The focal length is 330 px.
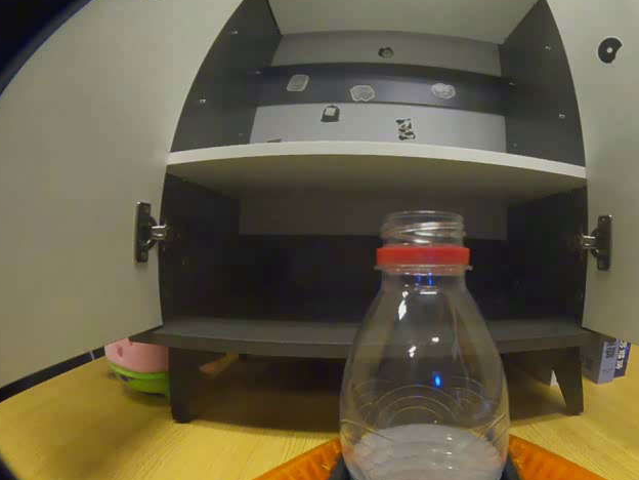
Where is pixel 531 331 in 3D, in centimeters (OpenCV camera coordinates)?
(21.2, 10.5, 26.8)

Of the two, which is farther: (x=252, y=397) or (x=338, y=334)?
(x=252, y=397)

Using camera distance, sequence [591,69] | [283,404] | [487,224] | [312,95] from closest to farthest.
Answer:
[591,69] → [283,404] → [487,224] → [312,95]

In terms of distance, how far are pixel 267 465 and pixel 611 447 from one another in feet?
1.244

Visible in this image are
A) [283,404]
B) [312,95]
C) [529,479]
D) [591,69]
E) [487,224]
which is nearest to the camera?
[529,479]

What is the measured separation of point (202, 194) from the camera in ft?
1.437

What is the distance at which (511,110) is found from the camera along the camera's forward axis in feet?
1.681

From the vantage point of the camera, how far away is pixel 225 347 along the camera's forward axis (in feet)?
0.976

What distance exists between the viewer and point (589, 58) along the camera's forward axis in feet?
0.778

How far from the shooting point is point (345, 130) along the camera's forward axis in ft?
1.974

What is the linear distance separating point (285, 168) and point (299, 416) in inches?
13.19

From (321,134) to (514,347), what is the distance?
0.529 metres

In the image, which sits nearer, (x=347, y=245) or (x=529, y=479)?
(x=529, y=479)

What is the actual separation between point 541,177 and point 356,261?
1.126 ft

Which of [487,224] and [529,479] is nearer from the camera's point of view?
[529,479]

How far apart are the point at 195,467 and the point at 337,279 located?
413 mm

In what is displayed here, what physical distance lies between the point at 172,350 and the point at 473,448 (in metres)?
0.346

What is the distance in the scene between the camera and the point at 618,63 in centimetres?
18.8

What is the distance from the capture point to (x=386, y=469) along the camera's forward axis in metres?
0.082

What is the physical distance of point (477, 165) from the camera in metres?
0.297

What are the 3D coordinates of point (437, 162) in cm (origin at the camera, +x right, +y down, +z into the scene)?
(11.3, -9.1, 30.7)

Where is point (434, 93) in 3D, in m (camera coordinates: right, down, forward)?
(0.203, -0.340, 0.572)

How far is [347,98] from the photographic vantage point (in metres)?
0.598
